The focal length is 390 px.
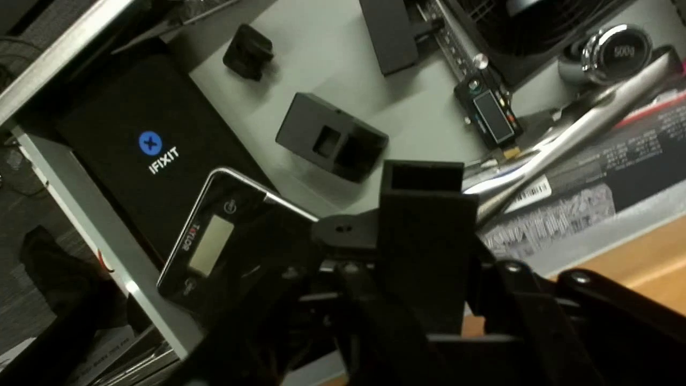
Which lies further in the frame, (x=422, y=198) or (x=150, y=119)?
(x=150, y=119)

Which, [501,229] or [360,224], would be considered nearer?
[360,224]

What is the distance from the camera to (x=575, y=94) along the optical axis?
1.042ft

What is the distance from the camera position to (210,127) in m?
0.35

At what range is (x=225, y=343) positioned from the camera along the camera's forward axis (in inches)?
3.57

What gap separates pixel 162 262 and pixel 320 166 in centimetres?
20.1

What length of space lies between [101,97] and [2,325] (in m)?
1.83

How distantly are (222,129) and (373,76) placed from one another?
0.14 metres

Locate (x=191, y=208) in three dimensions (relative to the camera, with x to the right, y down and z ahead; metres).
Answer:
(-0.141, 0.013, 0.361)

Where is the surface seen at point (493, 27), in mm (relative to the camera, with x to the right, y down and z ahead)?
(119, -134, 315)

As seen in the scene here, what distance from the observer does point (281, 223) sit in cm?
34.7

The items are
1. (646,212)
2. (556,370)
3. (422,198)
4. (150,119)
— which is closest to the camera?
(556,370)

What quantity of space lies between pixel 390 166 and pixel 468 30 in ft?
0.76

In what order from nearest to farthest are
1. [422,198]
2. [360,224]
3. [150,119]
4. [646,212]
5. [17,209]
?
1. [422,198]
2. [360,224]
3. [646,212]
4. [150,119]
5. [17,209]

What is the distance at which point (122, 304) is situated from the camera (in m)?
1.43

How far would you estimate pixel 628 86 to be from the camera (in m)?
0.28

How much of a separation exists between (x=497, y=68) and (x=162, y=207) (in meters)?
0.32

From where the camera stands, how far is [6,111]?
1.077 ft

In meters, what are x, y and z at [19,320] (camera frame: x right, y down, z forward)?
(-1.306, 0.505, 1.578)

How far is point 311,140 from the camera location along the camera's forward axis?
1.052ft

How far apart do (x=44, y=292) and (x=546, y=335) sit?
1.83 metres

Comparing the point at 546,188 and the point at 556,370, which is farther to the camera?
the point at 546,188

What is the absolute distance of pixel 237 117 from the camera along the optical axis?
14.67 inches
